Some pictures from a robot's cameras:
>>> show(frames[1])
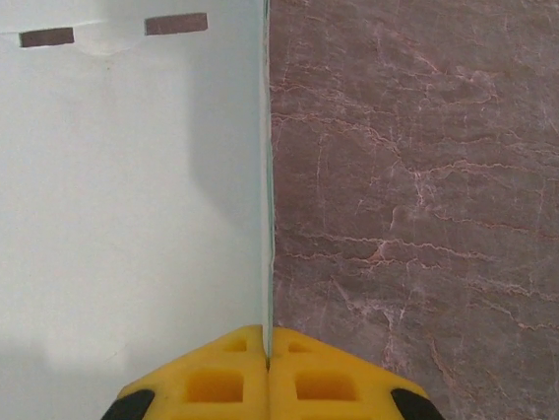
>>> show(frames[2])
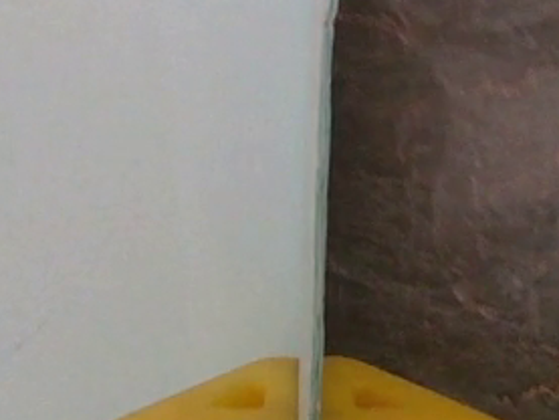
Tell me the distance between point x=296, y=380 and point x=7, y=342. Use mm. ~64 millimetres
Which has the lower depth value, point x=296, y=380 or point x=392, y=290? Point x=296, y=380
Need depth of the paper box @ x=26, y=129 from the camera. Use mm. ~133 millimetres
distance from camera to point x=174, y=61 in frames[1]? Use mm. ~150 millimetres
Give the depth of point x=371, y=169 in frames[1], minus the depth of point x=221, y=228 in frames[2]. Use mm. 77 millimetres
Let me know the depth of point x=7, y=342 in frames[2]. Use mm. ~132 millimetres
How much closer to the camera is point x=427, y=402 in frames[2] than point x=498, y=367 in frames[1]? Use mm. 96 millimetres
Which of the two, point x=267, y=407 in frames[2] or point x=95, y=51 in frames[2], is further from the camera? Point x=95, y=51 in frames[2]
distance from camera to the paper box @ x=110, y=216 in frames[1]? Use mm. ~139 millimetres
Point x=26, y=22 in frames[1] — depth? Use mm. ~141 millimetres
